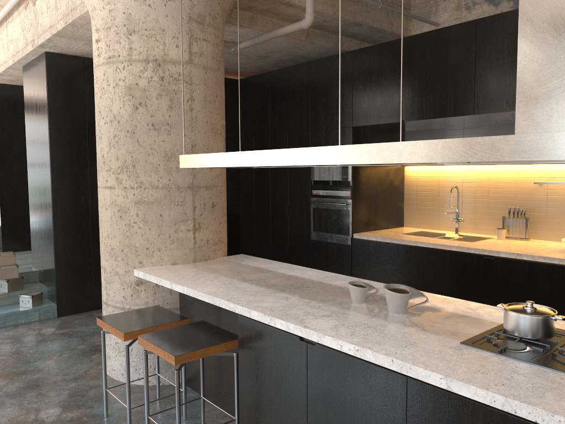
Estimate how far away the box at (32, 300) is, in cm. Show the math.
Edges: (19, 299), (42, 299)
Real size: about 27.0 cm
Apparent size = 42 - 19 = 23 px
Focal length: about 490 px
Depth = focal length * real size / apparent size = 490 * 27.0 / 23 = 575.2 cm
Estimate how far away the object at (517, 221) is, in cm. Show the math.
Edges: (515, 207), (515, 239)
Real size: about 33.5 cm
Apparent size = 239 - 207 = 32 px
Depth = focal length * real size / apparent size = 490 * 33.5 / 32 = 513.0 cm
